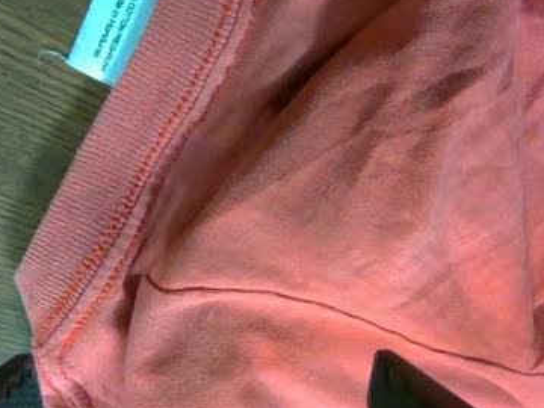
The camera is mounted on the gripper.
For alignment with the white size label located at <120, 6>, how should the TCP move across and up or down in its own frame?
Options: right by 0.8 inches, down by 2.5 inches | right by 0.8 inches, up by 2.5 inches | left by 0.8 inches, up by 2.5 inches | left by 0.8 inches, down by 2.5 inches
left by 0.8 inches, up by 2.5 inches
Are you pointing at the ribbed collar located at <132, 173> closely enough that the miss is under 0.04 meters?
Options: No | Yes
Yes
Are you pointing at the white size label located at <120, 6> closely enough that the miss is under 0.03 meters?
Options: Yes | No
No
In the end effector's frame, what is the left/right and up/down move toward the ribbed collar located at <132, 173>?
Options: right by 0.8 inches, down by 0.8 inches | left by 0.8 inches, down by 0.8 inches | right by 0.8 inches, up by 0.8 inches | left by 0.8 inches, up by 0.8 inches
left by 0.8 inches, up by 0.8 inches
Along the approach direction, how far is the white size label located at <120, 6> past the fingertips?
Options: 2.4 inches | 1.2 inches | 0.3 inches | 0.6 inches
2.4 inches
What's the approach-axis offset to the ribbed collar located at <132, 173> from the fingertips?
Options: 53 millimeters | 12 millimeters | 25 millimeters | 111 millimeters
53 millimeters
